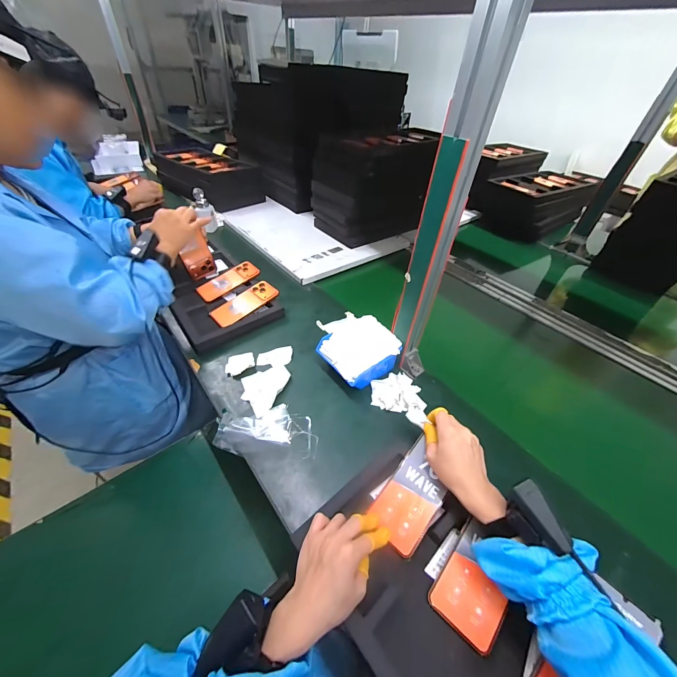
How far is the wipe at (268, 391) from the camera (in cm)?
60.2
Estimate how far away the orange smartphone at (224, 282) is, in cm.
83.1
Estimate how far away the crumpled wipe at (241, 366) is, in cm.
64.4
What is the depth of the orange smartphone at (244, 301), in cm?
76.4
